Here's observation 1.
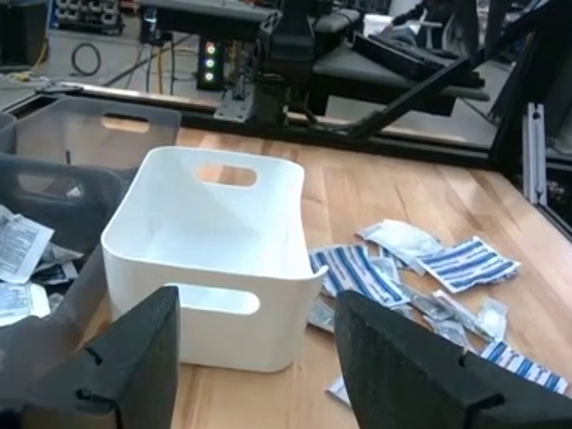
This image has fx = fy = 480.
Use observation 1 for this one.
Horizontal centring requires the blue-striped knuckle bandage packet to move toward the left.
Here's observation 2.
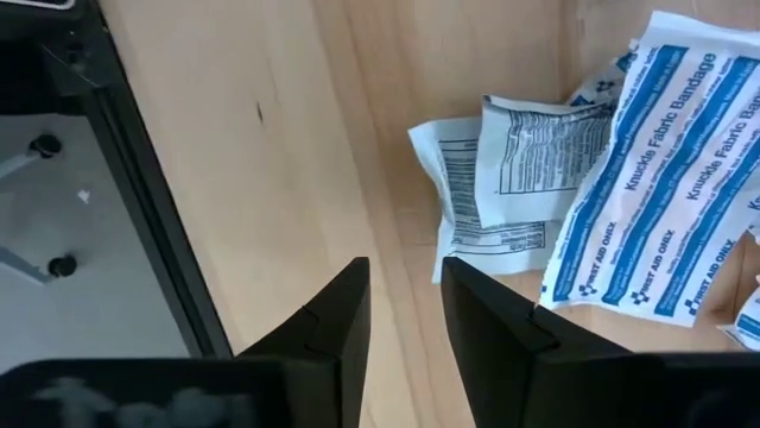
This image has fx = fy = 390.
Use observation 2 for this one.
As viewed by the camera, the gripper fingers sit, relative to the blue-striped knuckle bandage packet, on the left.
